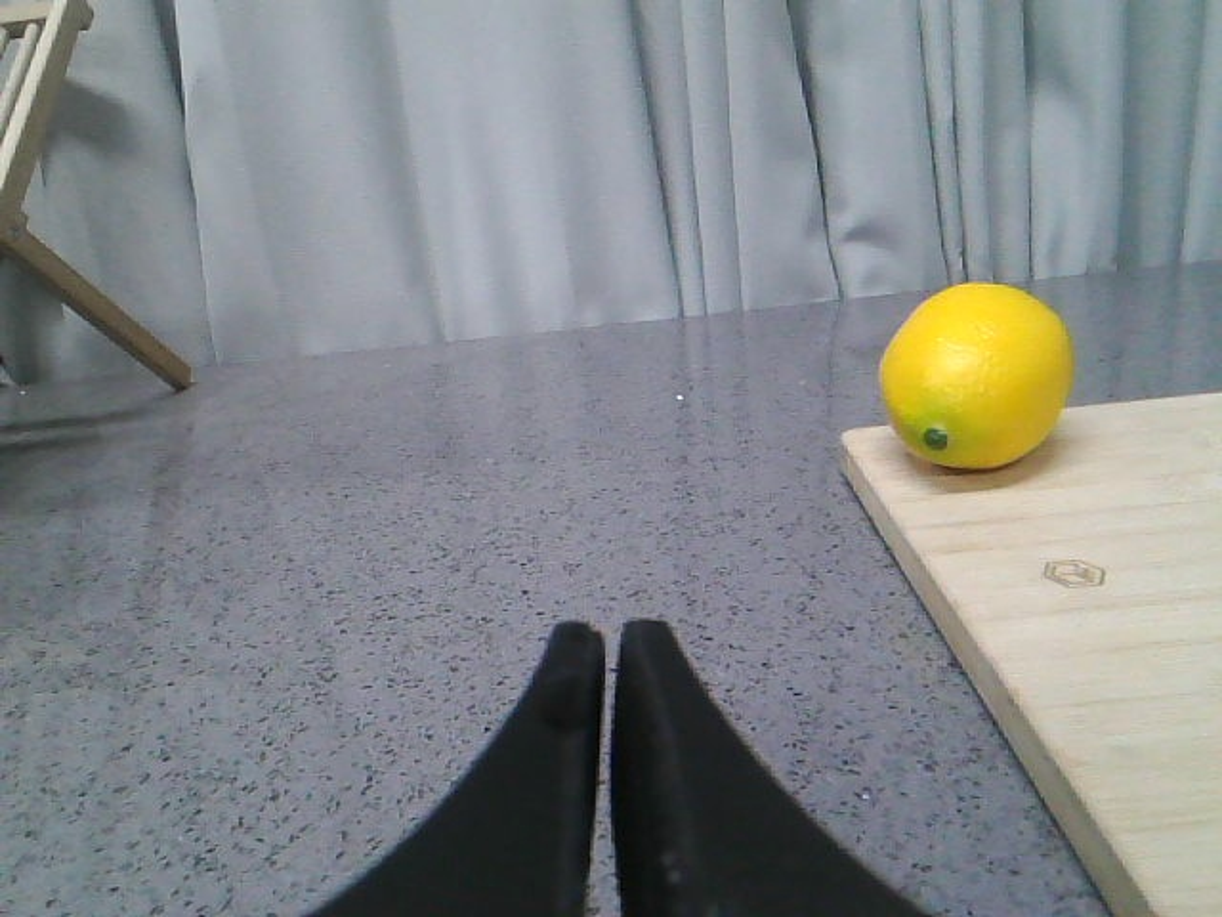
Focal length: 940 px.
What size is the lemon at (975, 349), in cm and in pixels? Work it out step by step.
Actual span ≈ 7.3 cm
Edges: (975, 283), (975, 467)
Apparent span = 467 − 283 = 184 px
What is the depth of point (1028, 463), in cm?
36.9
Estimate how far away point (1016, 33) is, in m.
0.678
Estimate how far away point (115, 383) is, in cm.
74.0
